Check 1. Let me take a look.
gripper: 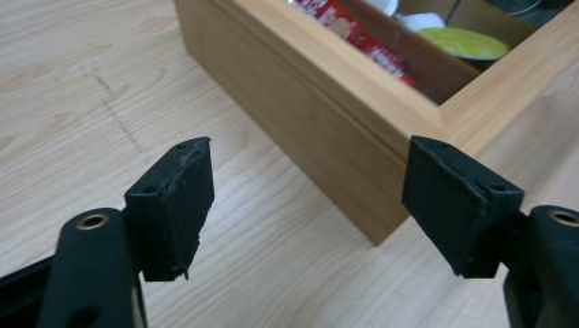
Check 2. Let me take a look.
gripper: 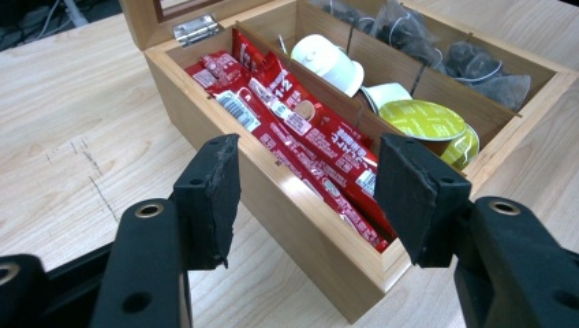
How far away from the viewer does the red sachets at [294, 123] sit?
It's about 19.1 centimetres away.
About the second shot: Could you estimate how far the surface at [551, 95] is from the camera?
Roughly 19.8 centimetres.
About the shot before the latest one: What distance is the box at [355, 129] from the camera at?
Looks like 13.5 centimetres.
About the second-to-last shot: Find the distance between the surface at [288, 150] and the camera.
The surface at [288, 150] sits about 20.3 centimetres away.
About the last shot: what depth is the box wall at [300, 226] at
15.5 centimetres, roughly.
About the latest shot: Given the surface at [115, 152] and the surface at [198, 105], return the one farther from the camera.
The surface at [115, 152] is farther.
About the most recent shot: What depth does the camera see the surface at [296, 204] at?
Roughly 14.4 centimetres from the viewpoint.
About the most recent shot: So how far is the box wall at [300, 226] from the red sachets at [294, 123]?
The distance is about 6.9 centimetres.
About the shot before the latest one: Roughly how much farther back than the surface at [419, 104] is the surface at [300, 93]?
Roughly 3.0 centimetres farther from the camera.
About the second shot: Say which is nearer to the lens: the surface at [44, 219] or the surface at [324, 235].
The nearer one is the surface at [324, 235].
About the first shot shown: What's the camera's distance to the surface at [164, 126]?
Estimated at 21.6 centimetres.
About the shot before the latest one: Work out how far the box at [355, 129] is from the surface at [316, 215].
Approximately 7.2 centimetres.
